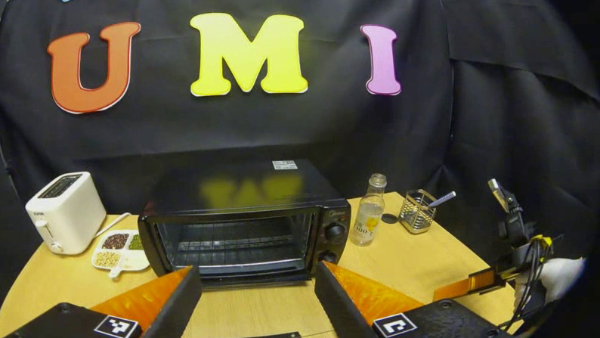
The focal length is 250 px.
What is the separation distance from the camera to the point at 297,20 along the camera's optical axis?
0.60 m

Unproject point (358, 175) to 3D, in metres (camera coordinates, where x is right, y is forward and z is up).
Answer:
(0.206, 0.828, -0.027)

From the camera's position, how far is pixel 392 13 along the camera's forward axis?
65.4cm

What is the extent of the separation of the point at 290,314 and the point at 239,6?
84.8cm

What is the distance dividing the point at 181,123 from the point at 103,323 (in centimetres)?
60.9

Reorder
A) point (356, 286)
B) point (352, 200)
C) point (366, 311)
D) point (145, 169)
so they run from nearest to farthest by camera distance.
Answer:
point (366, 311), point (356, 286), point (145, 169), point (352, 200)

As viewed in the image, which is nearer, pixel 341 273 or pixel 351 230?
pixel 341 273

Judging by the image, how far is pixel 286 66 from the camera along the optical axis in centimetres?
63.8

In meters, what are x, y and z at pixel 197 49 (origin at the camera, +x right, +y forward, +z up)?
(-0.260, 0.532, 0.368)

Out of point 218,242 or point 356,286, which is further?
point 218,242

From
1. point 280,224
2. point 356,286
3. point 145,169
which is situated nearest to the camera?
point 356,286

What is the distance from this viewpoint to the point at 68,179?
15.03 inches

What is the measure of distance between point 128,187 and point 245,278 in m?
0.46

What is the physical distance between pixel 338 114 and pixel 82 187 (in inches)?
29.39

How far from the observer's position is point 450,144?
3.015 feet

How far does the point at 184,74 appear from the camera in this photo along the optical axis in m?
0.54

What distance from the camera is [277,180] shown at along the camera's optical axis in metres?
0.42

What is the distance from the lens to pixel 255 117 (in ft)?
2.10

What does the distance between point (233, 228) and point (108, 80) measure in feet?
1.80

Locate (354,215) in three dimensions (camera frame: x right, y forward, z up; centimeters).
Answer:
(14.6, 61.4, -13.6)

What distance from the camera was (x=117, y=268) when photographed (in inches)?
12.93

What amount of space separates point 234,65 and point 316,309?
2.202 ft
